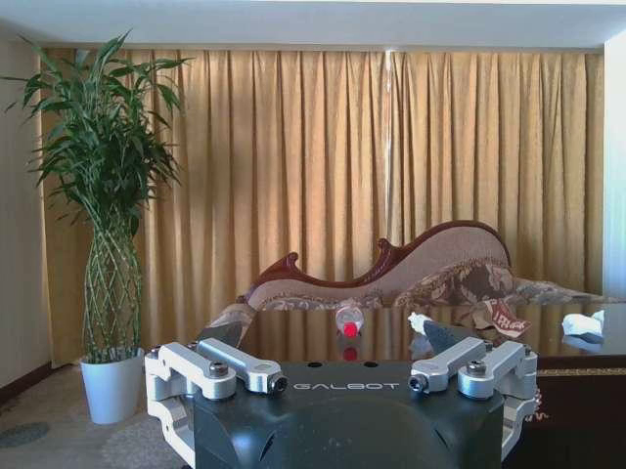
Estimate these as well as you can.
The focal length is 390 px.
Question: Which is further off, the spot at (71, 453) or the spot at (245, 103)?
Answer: the spot at (245, 103)

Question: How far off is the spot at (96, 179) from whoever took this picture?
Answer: 2.04 m

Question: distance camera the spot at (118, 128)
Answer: 2.05 m

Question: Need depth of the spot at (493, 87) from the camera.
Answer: 2.95 m

